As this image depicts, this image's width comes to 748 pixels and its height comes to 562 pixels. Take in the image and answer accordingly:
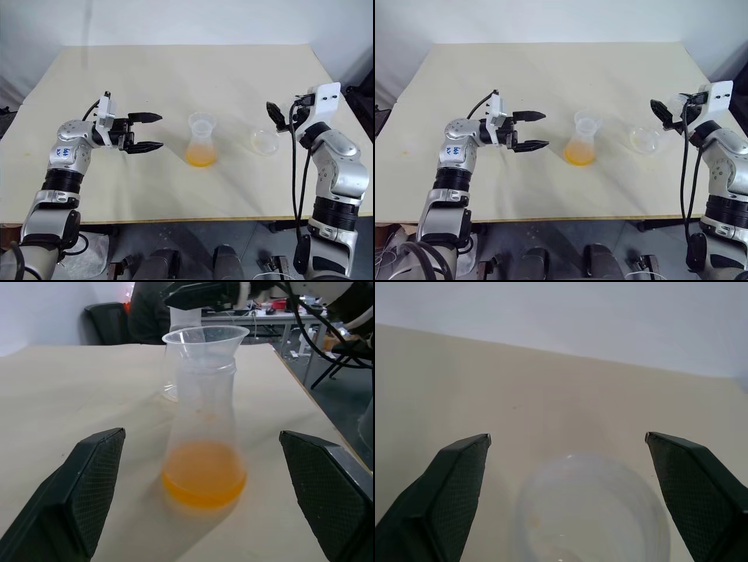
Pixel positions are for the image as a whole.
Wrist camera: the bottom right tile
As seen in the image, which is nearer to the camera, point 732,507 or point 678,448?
point 732,507

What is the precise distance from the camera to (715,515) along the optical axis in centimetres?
6.1

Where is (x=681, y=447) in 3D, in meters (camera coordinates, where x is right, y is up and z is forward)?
(0.041, -0.008, 0.076)

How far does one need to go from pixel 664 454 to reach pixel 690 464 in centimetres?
1.6

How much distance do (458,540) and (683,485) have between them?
0.072 metres

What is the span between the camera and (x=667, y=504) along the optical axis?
0.082 metres

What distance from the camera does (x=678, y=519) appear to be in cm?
7.6

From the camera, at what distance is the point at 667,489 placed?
3.29 inches

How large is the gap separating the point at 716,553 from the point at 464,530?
0.072 m

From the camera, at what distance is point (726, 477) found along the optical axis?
2.48 inches

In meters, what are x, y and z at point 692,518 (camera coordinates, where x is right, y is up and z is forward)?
(0.041, -0.029, 0.069)

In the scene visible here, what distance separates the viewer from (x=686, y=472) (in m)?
0.073

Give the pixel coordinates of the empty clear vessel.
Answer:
[591, 512]

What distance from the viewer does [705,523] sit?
64mm

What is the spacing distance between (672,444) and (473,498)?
73 mm

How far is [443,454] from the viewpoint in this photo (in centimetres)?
7.1
